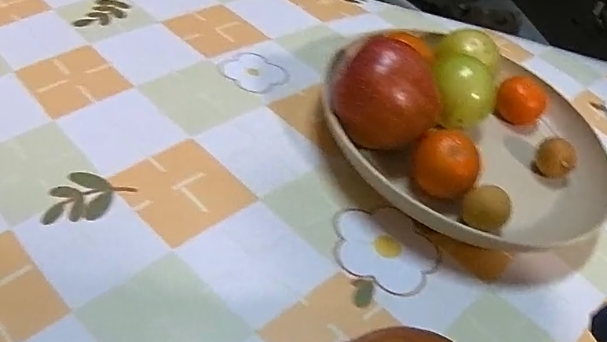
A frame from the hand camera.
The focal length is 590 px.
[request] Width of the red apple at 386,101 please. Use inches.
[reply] It's about 2.3 in across.
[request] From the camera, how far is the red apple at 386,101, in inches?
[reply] Roughly 11.6 in from the viewpoint.
